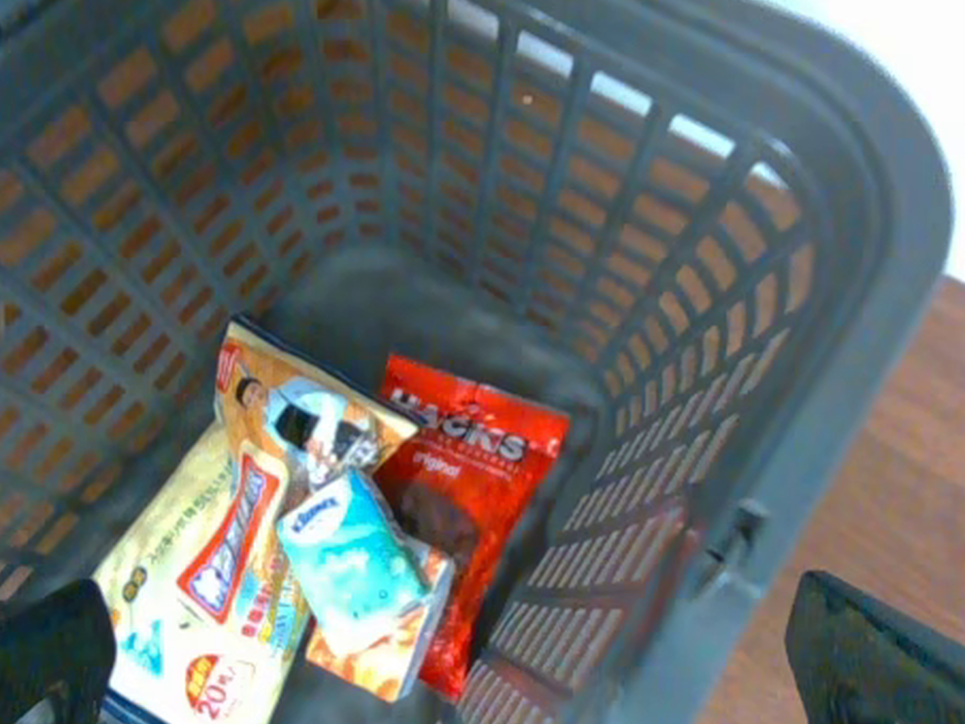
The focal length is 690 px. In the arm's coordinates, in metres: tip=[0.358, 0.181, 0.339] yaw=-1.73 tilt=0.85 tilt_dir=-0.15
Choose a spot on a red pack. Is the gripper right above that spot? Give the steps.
Red pack: at (461, 478)
Going straight down, the gripper lands at: (451, 643)
Error right in the picture: about 0.004 m
Error up in the picture: about 0.087 m
Picture right, in the arm's axes = (cos(yaw), sin(yaw)) = (cos(-1.73), sin(-1.73)) = (-0.159, -0.987)
Picture up, in the arm's axes = (-sin(yaw), cos(yaw)) = (0.987, -0.159)
Move = error right * picture right + error up * picture up = 0.004 * (-0.159, -0.987) + 0.087 * (0.987, -0.159) = (0.085, -0.018) m
Goal = tip + move = (0.358, 0.181) + (0.085, -0.018) = (0.443, 0.163) m
Length of the move = sqrt(0.085^2 + (-0.018)^2) = 0.087 m
Lined up (within 0.02 m)? 0.087 >= 0.02, so no
